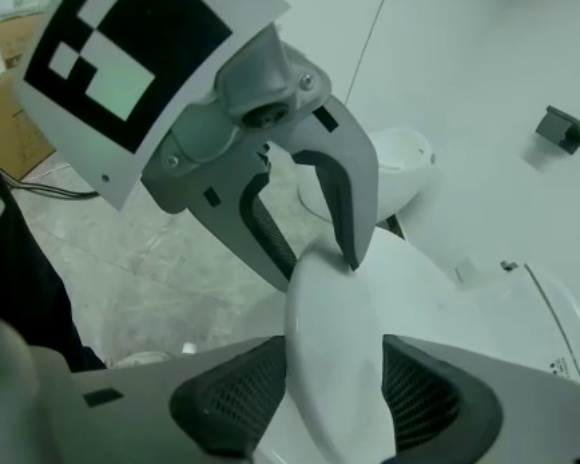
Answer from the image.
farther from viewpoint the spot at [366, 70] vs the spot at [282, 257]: the spot at [366, 70]
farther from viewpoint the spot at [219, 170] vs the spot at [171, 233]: the spot at [171, 233]
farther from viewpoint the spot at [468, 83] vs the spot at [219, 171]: the spot at [468, 83]
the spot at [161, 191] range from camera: 0.121 m
